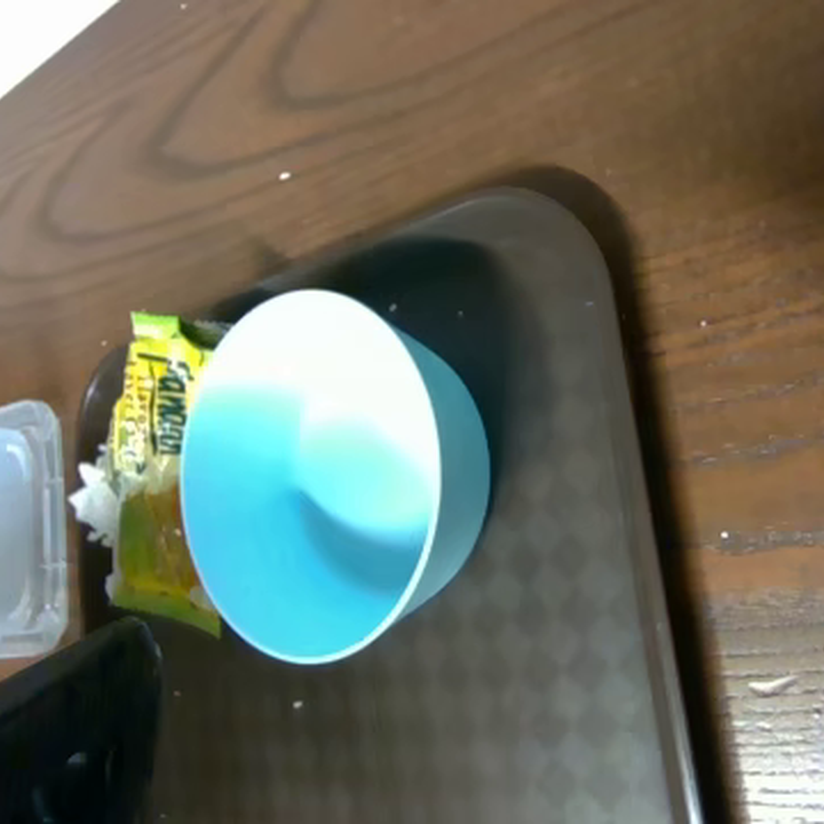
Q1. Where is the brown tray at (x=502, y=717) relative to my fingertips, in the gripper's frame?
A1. left by 0.2 inches / down by 5.0 inches / forward by 4.4 inches

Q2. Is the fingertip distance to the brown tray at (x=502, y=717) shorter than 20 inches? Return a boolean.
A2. true

